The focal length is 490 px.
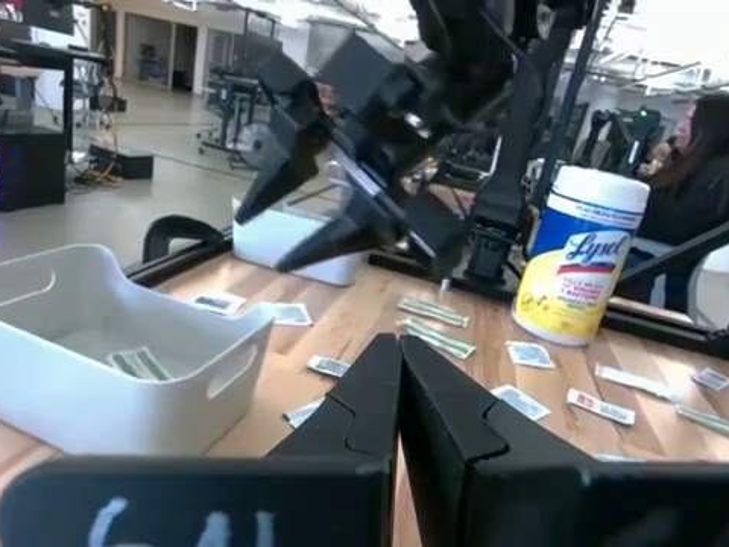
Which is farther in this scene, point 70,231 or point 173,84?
point 173,84

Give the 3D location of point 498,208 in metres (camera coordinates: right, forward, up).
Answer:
(0.189, 0.695, 0.091)

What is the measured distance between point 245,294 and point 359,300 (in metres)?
0.144

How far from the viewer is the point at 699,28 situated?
381.0 centimetres

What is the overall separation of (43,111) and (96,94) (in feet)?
1.575

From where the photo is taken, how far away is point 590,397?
51.1 centimetres

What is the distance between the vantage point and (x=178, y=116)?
4.877 m

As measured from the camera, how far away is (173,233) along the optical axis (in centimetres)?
65.6

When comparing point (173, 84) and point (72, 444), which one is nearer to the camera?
point (72, 444)

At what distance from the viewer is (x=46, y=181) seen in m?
3.148

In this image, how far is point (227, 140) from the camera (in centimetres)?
467.4

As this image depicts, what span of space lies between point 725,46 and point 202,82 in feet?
14.772

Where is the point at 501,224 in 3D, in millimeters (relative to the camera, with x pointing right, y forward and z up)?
(196, 708, 70)

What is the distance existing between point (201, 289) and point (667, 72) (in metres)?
4.533

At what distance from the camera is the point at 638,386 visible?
0.558 metres

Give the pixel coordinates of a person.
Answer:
(699, 152)

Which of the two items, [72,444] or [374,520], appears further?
[72,444]

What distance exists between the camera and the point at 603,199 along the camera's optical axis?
1.866 ft
